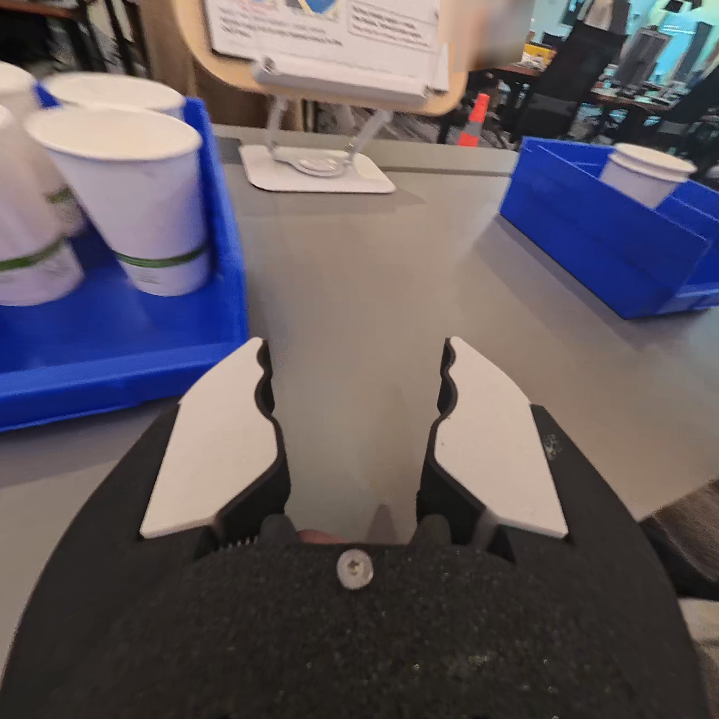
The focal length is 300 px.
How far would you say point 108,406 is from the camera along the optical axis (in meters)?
0.167

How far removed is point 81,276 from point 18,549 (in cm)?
21.3

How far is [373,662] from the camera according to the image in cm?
4.0

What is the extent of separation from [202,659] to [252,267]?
31.1cm

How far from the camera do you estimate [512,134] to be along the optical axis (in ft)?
8.318

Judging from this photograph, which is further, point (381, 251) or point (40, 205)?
point (381, 251)

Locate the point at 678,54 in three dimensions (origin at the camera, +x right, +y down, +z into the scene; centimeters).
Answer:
(335.9, -321.3, 317.7)

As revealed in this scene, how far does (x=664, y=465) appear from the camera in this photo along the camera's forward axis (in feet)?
0.765

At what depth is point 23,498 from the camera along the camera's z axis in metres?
0.156

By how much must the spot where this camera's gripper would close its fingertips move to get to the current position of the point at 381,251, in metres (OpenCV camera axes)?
(0.028, -0.121, 0.223)

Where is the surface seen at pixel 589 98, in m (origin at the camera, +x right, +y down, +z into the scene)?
(1.887, -2.138, 2.470)

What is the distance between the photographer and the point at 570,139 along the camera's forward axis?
395.3cm

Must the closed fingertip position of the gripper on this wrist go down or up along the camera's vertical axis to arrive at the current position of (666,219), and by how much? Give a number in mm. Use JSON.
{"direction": "up", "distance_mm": 128}

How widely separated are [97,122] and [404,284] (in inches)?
10.46

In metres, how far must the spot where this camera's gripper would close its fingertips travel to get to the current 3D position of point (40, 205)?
0.251

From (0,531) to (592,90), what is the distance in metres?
3.865

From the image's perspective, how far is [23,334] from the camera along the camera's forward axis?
8.47 inches

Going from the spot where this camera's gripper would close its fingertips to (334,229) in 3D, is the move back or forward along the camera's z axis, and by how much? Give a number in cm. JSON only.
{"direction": "forward", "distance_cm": 24.0}

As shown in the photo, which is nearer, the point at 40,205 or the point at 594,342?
the point at 40,205

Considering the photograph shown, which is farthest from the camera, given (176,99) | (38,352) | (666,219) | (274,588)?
(666,219)

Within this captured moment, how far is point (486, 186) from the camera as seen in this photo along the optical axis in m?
0.578

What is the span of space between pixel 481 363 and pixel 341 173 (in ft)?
1.591

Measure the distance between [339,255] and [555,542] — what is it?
1.094 ft

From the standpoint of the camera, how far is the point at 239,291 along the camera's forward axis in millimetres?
156

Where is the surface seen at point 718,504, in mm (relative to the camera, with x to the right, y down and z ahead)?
(1251, 506, 1052)

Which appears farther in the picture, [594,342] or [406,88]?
[406,88]

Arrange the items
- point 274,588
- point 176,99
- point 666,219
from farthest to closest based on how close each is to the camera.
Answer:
point 666,219
point 176,99
point 274,588
